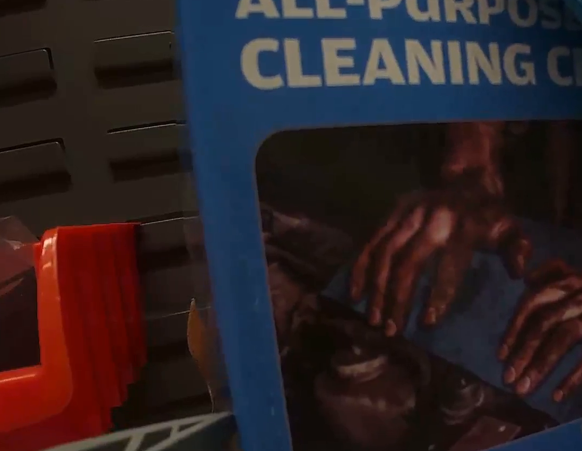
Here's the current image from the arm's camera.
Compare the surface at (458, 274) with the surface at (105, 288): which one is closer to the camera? the surface at (458, 274)
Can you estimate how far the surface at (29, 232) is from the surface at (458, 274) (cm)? 22.6 centimetres
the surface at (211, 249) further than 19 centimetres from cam nope
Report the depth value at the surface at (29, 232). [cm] 26.8 centimetres
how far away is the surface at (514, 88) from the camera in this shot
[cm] 11.5 centimetres
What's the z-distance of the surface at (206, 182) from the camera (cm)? 10.6 centimetres
